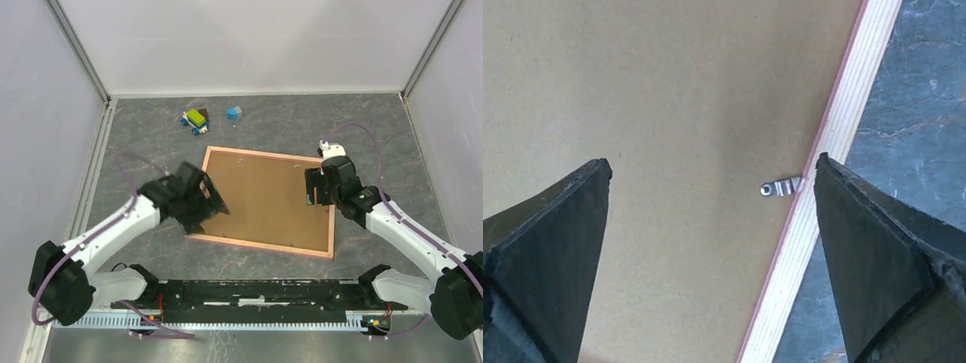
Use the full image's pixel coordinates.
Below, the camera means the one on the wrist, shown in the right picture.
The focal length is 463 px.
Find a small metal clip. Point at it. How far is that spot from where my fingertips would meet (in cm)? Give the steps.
Where the fingertips would meet: at (710, 168), depth ≈ 15.0 cm
Small metal clip: at (782, 186), depth ≈ 24.6 cm
Forward = object depth − fingertip depth = 24.6 − 15.0 = 9.6 cm
Right of the fingertips ≈ 3.7 cm
Down from the fingertips ≈ 2.1 cm
Total distance = √(forward² + right² + down²) = √(9.6² + 3.7² + 2.1²) = 10.5 cm
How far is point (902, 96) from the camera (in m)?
0.240
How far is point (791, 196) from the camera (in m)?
0.247
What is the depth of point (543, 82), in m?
0.246
